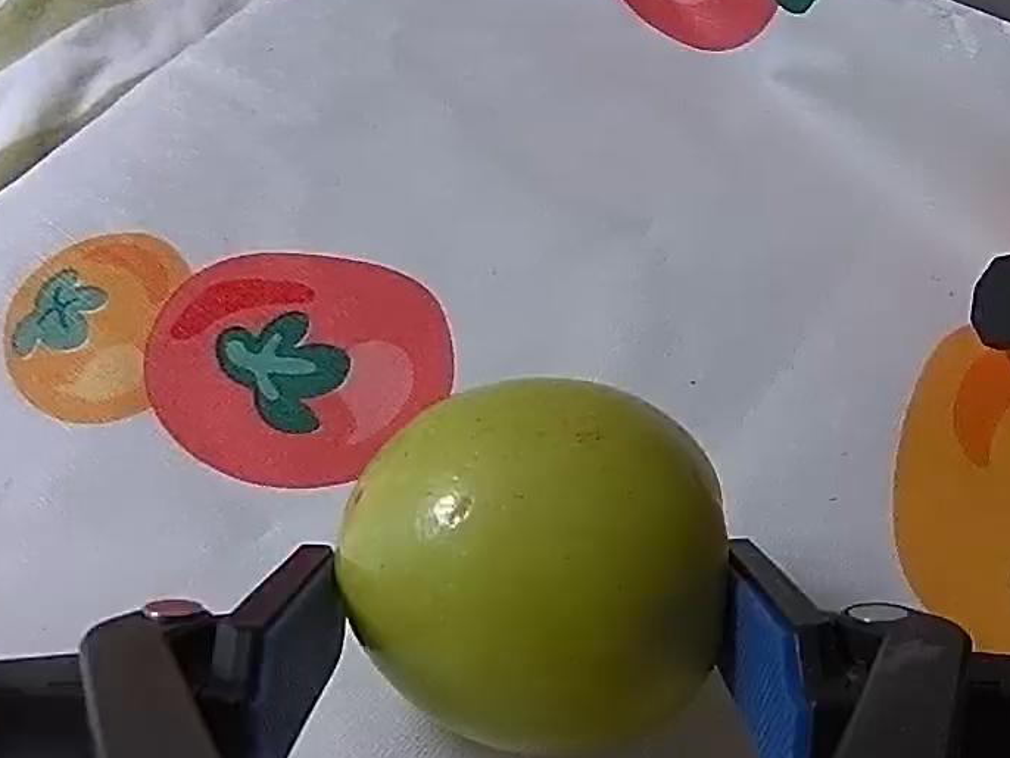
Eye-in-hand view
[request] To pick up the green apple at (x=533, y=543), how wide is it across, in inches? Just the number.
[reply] 1.9
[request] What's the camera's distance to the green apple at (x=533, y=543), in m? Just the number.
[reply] 0.126
